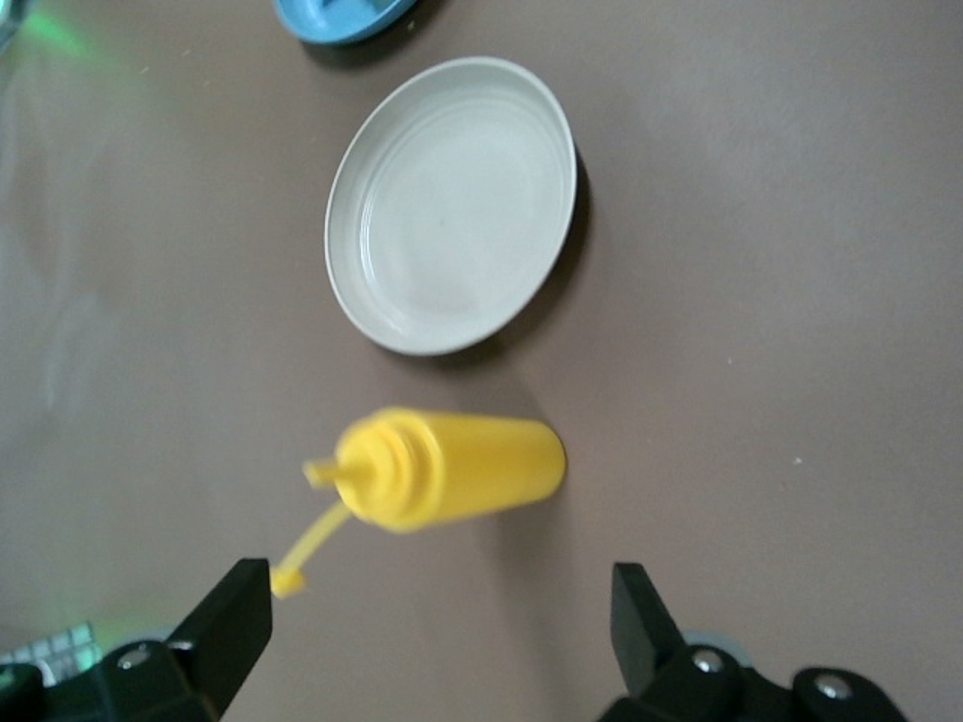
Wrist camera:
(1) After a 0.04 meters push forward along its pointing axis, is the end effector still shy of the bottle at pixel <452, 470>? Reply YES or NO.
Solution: YES
